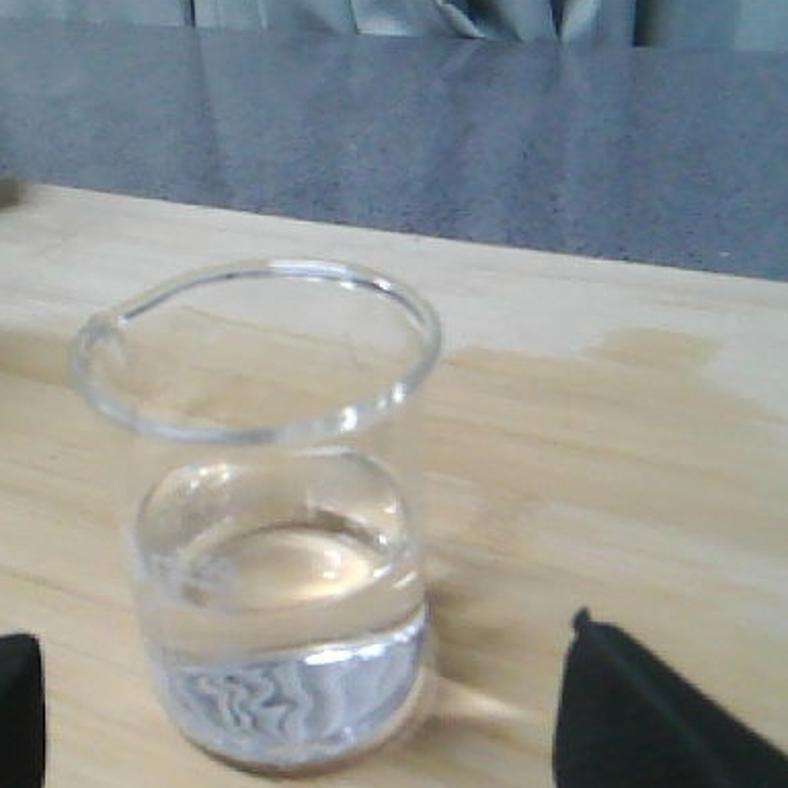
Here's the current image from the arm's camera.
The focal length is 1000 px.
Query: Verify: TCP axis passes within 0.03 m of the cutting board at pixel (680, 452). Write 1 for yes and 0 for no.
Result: 0
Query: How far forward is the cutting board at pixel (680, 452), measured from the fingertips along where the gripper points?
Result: Roughly 9.2 cm.
